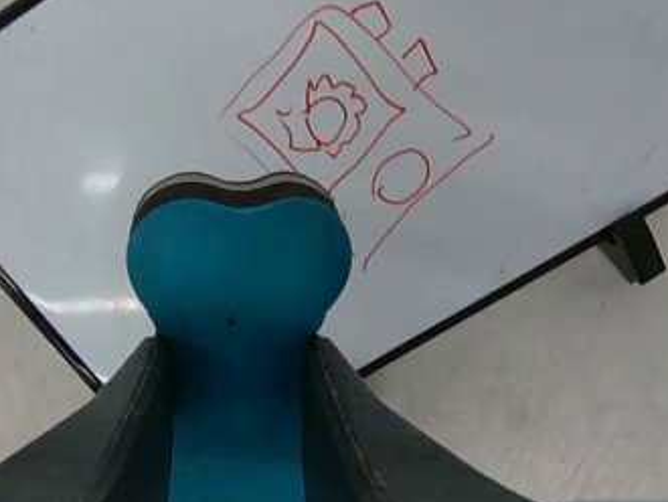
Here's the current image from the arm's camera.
Input: Locate the blue eraser and estimate the distance from the camera (cm). Return JSON.
Output: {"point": [237, 264], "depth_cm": 13.3}
Input: Measure how far the spot at (474,310) and the spot at (381,209) are from each other. Measure in cm. Return JSON.
Output: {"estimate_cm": 6.7}
Input: Check which of the spot at (104,454) and the red drawing @ (347,132) is farther from the camera. Return JSON.
Output: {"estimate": "red drawing @ (347,132)"}
Input: Tell me if the spot at (367,140) is nearer to the camera than 60 cm. Return JSON.
Output: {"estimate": true}
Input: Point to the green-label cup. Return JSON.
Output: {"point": null}
